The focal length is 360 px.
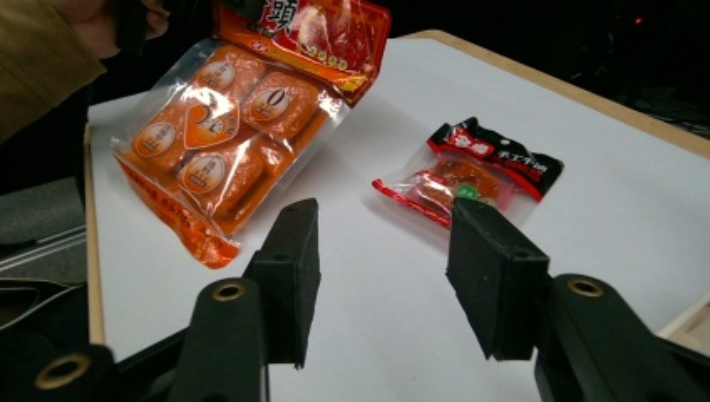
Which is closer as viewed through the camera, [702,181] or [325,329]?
[325,329]

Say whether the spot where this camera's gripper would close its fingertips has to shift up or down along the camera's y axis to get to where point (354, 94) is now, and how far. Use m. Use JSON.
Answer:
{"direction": "up", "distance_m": 0.099}

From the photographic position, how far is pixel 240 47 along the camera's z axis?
33.7cm

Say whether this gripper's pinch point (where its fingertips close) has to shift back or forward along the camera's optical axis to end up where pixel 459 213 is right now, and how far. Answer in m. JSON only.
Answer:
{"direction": "back", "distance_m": 0.018}

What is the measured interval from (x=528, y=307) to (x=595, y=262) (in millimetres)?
230

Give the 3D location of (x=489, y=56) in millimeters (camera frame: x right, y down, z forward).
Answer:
(209, -224, 554)

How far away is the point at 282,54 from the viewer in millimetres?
323

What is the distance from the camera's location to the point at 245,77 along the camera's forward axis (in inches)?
12.76

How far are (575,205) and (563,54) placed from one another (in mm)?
1467

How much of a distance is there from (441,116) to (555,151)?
4.85 inches

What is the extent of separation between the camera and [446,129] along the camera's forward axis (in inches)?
14.22

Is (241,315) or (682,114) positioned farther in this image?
(682,114)

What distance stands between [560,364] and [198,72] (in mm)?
361

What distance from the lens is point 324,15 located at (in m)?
0.32

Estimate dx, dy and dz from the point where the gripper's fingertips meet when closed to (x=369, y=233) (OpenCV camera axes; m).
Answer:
(0.003, 0.016, 0.174)

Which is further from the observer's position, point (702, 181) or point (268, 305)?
point (702, 181)

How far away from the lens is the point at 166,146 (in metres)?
0.32

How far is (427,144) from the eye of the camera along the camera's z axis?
1.216 feet

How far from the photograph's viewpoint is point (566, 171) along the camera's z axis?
332 millimetres

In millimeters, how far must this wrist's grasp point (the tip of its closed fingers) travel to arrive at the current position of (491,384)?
145

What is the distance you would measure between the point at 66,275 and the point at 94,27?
109.6 cm

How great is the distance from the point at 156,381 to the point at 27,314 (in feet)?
1.24

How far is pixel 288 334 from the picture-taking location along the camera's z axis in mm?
76

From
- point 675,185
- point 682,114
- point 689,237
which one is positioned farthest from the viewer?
point 682,114

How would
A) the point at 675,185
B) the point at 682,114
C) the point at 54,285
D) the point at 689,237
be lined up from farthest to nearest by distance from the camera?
the point at 682,114
the point at 54,285
the point at 675,185
the point at 689,237

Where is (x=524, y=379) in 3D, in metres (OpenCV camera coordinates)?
(0.096, 0.099, 0.202)

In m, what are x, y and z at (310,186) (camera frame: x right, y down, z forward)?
(-0.039, -0.014, 0.331)
